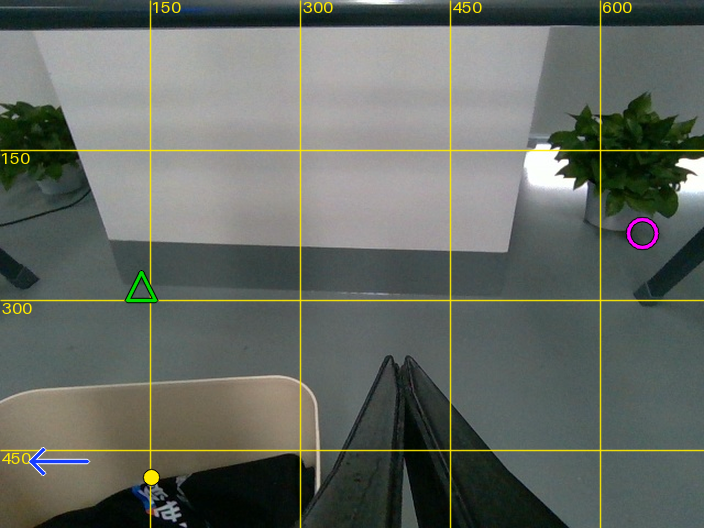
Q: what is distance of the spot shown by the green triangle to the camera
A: 101.8 cm
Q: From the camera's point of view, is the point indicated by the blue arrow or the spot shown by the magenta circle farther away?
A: the spot shown by the magenta circle
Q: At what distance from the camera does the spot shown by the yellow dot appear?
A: 53.4 cm
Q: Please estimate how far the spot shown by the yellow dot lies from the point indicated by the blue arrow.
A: 12.8 cm
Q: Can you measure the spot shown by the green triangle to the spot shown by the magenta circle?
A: 129.0 cm
